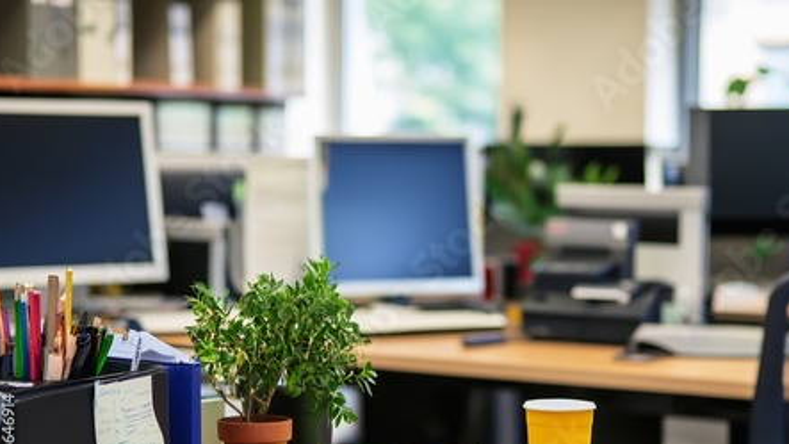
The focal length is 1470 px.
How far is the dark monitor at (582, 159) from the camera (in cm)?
504.7
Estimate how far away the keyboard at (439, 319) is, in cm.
357.4
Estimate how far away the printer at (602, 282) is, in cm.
341.8
